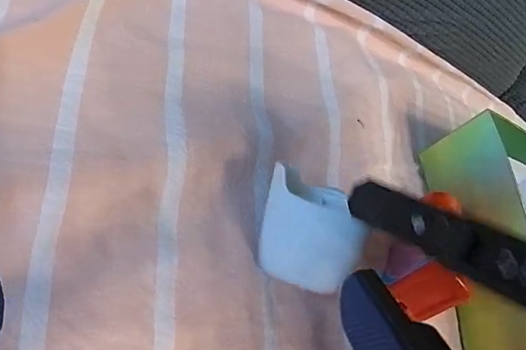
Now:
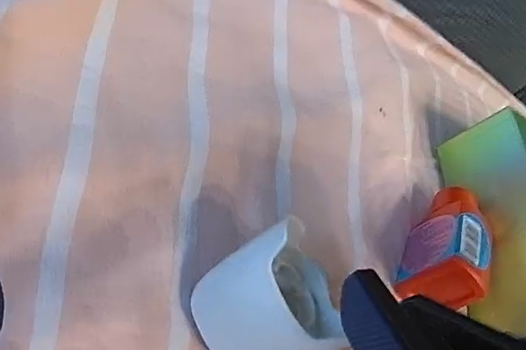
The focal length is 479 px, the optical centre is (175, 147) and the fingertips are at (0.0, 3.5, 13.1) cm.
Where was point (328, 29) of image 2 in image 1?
[304, 44]
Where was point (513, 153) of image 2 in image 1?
[494, 155]
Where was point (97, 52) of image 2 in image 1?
[76, 77]
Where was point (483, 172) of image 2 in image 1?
[466, 176]
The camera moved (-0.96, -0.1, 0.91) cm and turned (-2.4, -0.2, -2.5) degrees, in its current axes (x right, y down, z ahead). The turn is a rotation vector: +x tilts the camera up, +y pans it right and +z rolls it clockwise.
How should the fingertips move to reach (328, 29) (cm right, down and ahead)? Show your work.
In image 1: (304, 44)
Lens distortion: too large to triangulate
Depth by eye ≈ 31.0 cm
Right of the camera ≈ 10.5 cm
Down from the camera ≈ -8.1 cm
Offset = (right, down, depth) - fingertips = (10.5, -8.1, 31.0) - (0.0, 3.5, 13.1) = (10.5, -11.6, 17.9) cm
Between the fingers? no
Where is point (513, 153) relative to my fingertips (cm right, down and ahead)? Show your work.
In image 1: (494, 155)
Lens distortion: too large to triangulate
Depth by eye ≈ 25.7 cm
Right of the camera ≈ 22.2 cm
Down from the camera ≈ 0.4 cm
Offset = (right, down, depth) - fingertips = (22.2, 0.4, 25.7) - (0.0, 3.5, 13.1) = (22.2, -3.1, 12.6) cm
Between the fingers? no
